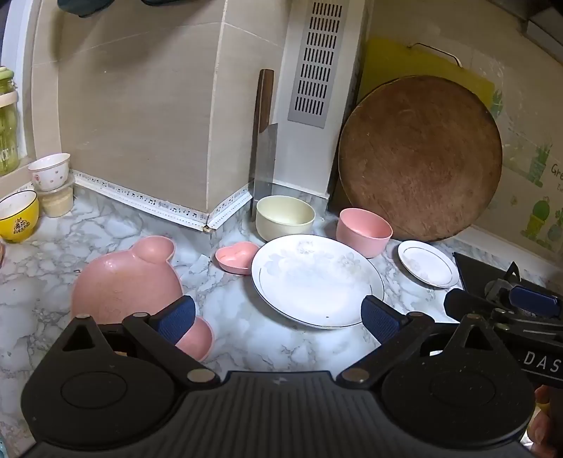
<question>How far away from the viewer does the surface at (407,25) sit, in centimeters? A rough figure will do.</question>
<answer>It's about 42cm away.</answer>
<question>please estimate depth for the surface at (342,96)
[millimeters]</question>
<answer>Roughly 465mm.</answer>
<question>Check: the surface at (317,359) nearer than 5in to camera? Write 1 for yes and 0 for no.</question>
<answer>0</answer>
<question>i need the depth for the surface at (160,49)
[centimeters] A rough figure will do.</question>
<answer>About 29cm from the camera.</answer>
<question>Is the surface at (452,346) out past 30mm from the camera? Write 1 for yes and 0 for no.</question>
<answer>1</answer>
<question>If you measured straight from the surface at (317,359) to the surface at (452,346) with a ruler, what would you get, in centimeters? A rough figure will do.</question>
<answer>That's roughly 27cm.</answer>
